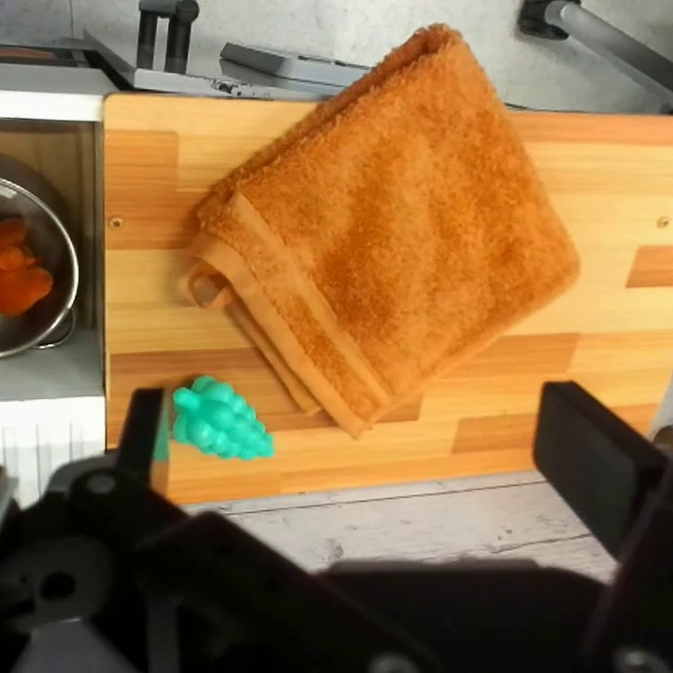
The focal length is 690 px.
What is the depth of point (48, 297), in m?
0.411
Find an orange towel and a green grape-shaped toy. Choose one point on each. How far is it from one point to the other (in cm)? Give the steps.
Orange towel: pixel (381, 239), depth ≈ 35.9 cm
Green grape-shaped toy: pixel (216, 426), depth ≈ 36.9 cm
Difference across the image ≈ 13.2 cm
Depth difference = 36.9 − 35.9 = 1.0 cm
Distance = √(difference across the image² + depth difference²) = √(13.2² + 1.0²) = 13.2 cm
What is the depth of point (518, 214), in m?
0.369
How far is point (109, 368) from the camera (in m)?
0.381
